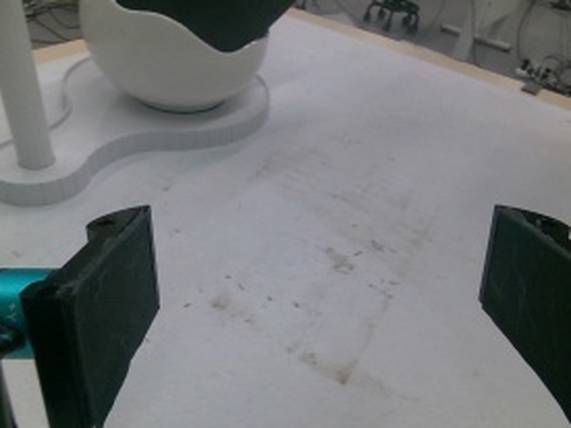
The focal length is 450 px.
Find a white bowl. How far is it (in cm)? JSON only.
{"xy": [150, 55], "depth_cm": 29.0}
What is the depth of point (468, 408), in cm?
19.8
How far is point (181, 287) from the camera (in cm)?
22.6
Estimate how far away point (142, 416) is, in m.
0.172
